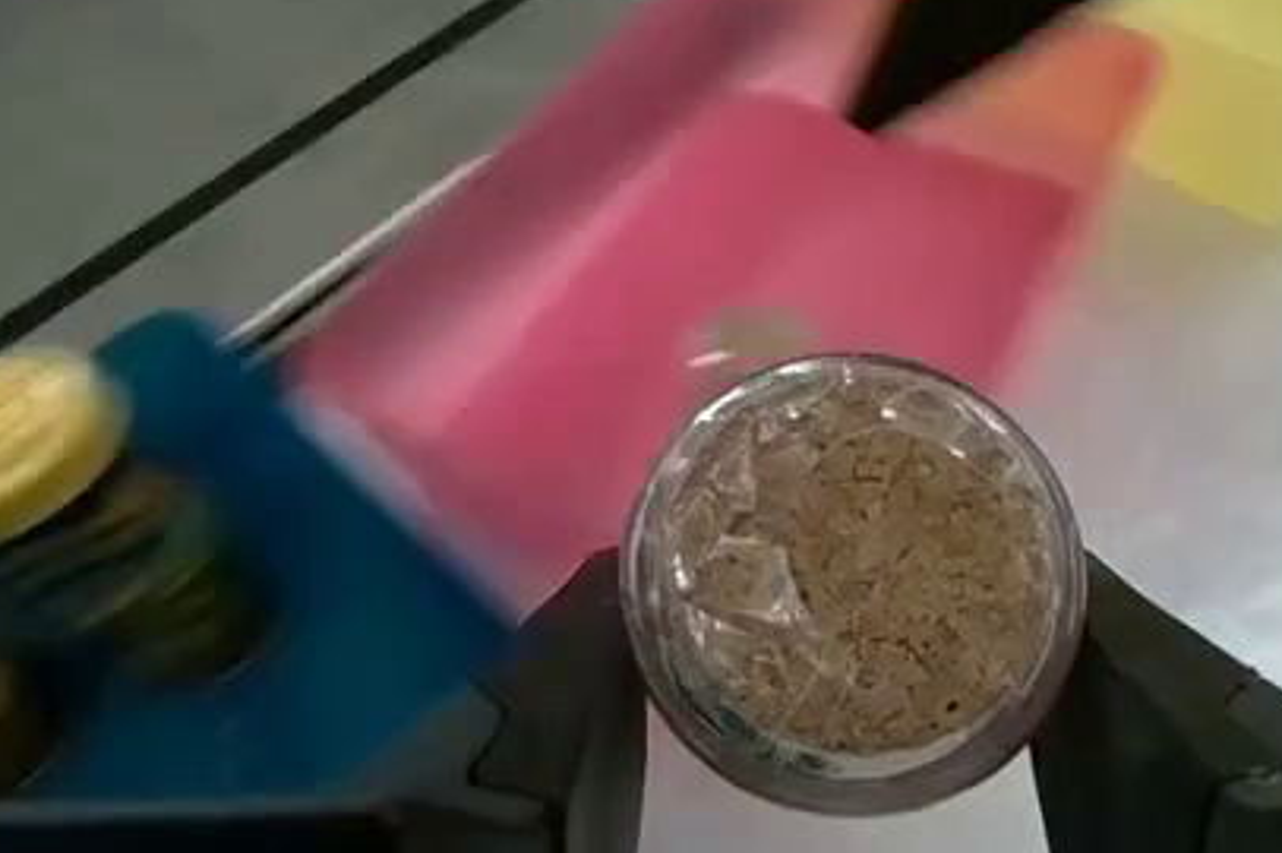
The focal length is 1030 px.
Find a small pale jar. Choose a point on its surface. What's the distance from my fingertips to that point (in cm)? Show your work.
Where the fingertips would meet: at (821, 608), depth ≈ 11.0 cm
Small pale jar: at (850, 579), depth ≈ 8.3 cm
Forward = object depth − fingertip depth = 8.3 − 11.0 = -2.7 cm
Right of the fingertips ≈ 0.0 cm
Down from the fingertips ≈ -0.7 cm
Total distance = √(forward² + right² + down²) = √((-2.7)² + 0.0² + (-0.7)²) = 2.8 cm
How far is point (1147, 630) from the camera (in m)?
0.085
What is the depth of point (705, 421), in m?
0.089
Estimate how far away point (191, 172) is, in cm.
157.0
